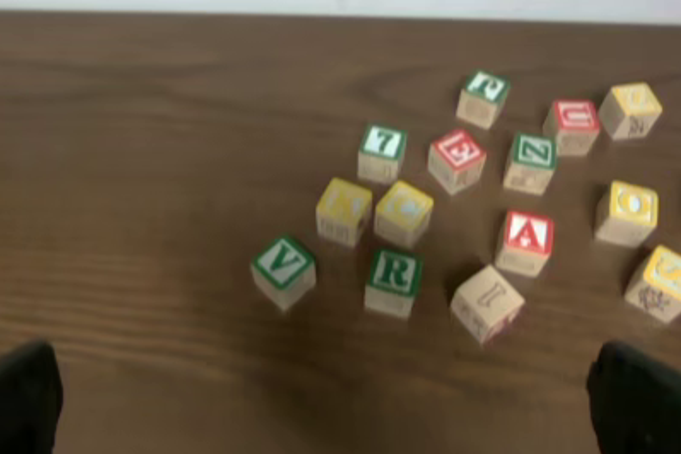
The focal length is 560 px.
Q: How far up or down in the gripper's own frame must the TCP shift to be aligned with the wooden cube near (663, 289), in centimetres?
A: The gripper's vertical error to the wooden cube near (663, 289), expressed in its own frame, is 13.3 centimetres down.
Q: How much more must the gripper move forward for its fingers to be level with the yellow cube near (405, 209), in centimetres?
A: Roughly 25.2 centimetres.
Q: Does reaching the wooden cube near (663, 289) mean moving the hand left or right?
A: It's right for the wooden cube near (663, 289).
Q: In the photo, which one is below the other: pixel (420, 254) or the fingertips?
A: The fingertips appear below pixel (420, 254) in the photo.
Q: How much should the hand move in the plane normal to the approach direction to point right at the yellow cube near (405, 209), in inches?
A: To line the gripper up with the yellow cube near (405, 209) in its own frame, it should move 2.2 inches right and 4.3 inches down.
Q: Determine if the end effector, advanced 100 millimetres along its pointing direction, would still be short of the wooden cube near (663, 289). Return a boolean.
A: true
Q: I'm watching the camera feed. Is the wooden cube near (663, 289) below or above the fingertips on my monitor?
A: In the image, the wooden cube near (663, 289) is above the fingertips.
